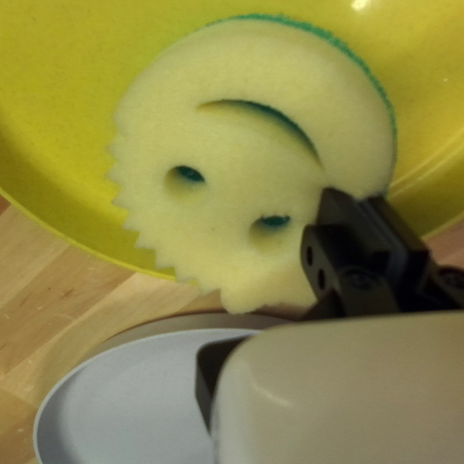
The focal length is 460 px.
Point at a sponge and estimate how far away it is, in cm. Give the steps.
Position in the image: (237, 154)
Opposite edges: (173, 268), (321, 36)
Apparent size = sqrt((321 - 173)^2 + (268 - 36)^2) = 275 px
Physical size ≈ 9.3 cm
Distance from the camera = focal length * physical size / apparent size = 460 * 9.3 / 275 = 15.6 cm
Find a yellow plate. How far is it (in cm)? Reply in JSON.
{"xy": [13, 103], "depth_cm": 18.9}
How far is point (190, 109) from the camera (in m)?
0.14
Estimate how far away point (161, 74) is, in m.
0.14
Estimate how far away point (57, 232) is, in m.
0.20
